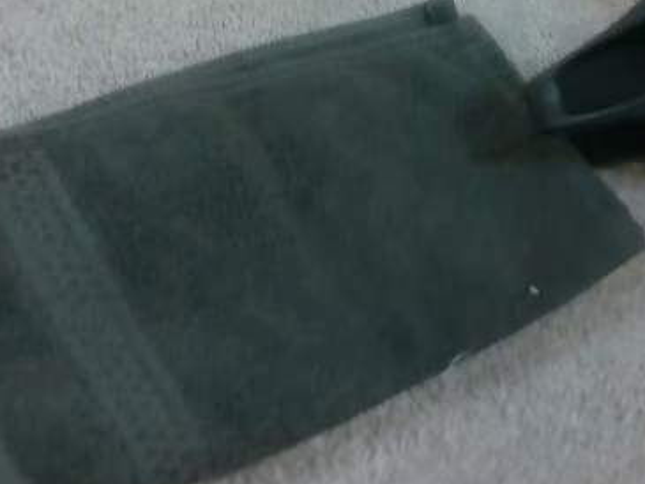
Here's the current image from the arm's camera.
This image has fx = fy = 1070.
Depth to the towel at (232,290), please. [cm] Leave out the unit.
36.3

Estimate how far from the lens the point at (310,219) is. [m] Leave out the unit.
0.386

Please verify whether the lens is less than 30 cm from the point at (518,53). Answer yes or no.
no

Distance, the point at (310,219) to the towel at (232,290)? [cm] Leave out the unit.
4.2

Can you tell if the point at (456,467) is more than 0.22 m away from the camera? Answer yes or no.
yes

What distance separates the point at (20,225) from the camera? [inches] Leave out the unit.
13.6

